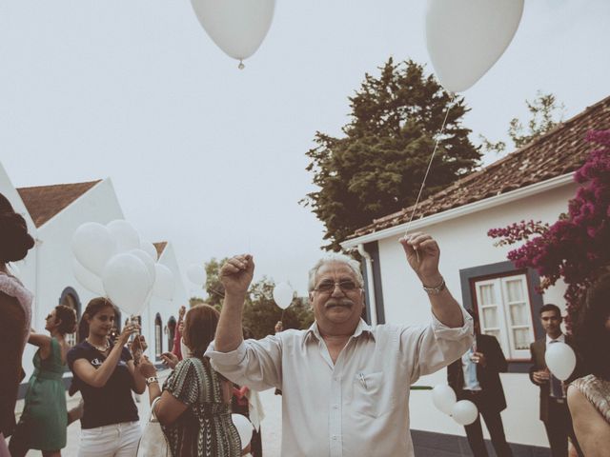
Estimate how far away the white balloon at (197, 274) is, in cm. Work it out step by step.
Endpoints: (196, 264), (196, 285)
Real size ≈ 31.2 cm
Apparent size = 285 − 264 = 21 px
Focal length ≈ 480 px
Depth = focal length × real size ÷ apparent size = 480 × 31.2 ÷ 21 = 713.1 cm
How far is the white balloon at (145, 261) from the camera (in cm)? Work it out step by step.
Endpoints: (131, 250), (154, 282)
Real size ≈ 38.6 cm
Apparent size = √((154 − 131)² + (282 − 250)²) = 39 px
Depth = focal length × real size ÷ apparent size = 480 × 38.6 ÷ 39 = 475.1 cm
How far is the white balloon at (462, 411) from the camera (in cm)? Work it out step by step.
Endpoints: (451, 412), (478, 412)
Real size ≈ 28.4 cm
Apparent size = 478 − 451 = 27 px
Depth = focal length × real size ÷ apparent size = 480 × 28.4 ÷ 27 = 504.9 cm
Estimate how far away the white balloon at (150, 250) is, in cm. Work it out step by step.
Endpoints: (141, 242), (158, 257)
Real size ≈ 26.9 cm
Apparent size = √((158 − 141)² + (257 − 242)²) = 23 px
Depth = focal length × real size ÷ apparent size = 480 × 26.9 ÷ 23 = 561.4 cm
